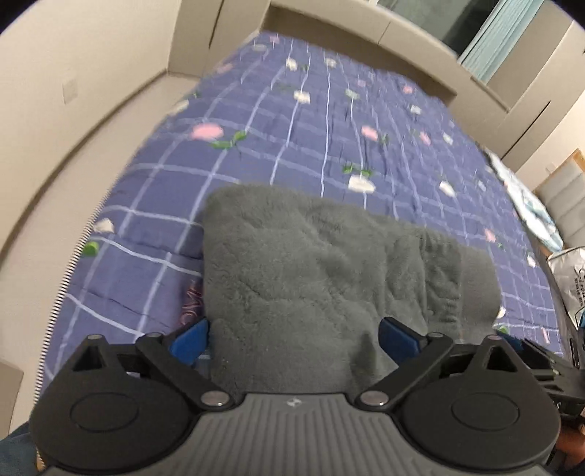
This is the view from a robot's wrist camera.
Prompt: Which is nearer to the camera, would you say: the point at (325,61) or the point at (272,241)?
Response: the point at (272,241)

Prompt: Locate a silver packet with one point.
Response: silver packet not found

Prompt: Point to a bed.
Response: (329,121)

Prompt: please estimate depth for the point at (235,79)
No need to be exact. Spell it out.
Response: forty-eight centimetres

